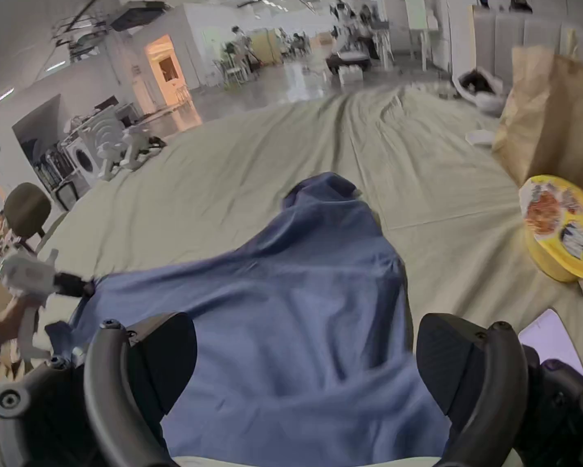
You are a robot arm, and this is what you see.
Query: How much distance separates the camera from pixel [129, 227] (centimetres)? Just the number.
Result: 50.9
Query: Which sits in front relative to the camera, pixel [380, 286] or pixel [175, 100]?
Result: pixel [380, 286]
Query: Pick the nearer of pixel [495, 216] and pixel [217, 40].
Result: pixel [495, 216]
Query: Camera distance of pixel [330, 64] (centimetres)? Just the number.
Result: 306.3
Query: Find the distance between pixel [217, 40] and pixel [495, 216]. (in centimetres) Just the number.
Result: 762.0
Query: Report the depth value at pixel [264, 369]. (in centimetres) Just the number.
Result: 22.6
